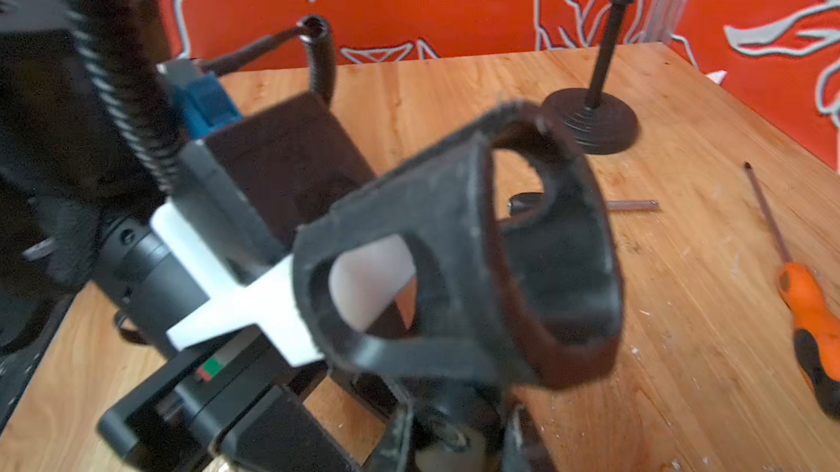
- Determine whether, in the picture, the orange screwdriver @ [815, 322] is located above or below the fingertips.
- above
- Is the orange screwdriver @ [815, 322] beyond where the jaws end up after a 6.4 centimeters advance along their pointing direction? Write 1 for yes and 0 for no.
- 1
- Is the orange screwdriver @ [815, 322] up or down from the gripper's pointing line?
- down
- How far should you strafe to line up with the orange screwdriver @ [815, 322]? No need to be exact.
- 9 inches to the right
